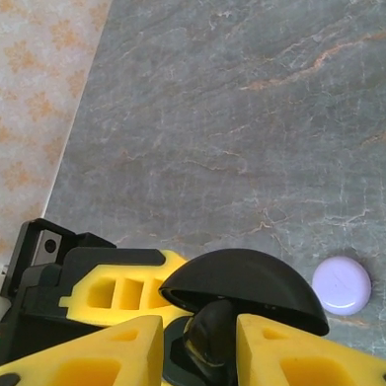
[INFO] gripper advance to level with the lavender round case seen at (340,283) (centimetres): 18.8
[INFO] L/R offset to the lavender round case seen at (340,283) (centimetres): right: 12.0
